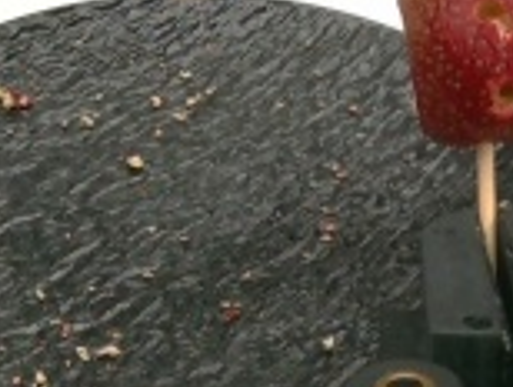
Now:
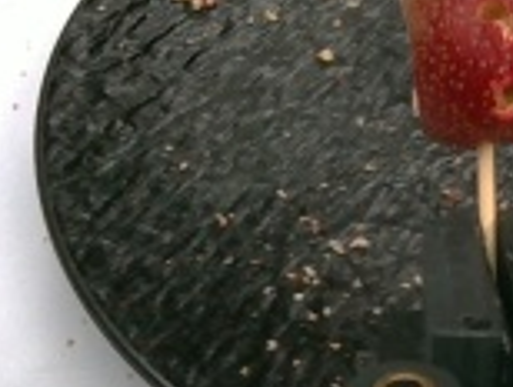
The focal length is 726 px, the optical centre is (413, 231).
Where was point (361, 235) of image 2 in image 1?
[119, 344]
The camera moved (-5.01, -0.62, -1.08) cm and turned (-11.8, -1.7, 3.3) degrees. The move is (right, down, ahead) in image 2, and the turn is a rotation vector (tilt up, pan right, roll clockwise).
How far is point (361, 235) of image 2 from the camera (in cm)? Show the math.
In image 1: (119, 344)
Lens distortion: small
Without the rotation = (119, 344) rotated by (11.8, 1.7, -3.3) degrees = (150, 209)
Parallax in x = 150 − 361 = -211 px
Pixels from centre = 150 − 413 = -263 px
Depth = (focal length × move right − pixels from centre × move ahead) ÷ parallax = (726 × (-5.01) − (-263) × (-1.08)) ÷ (-211) = (-3637.26 − 284.04) ÷ (-211) = -3921.3 ÷ (-211) = 18.6 cm
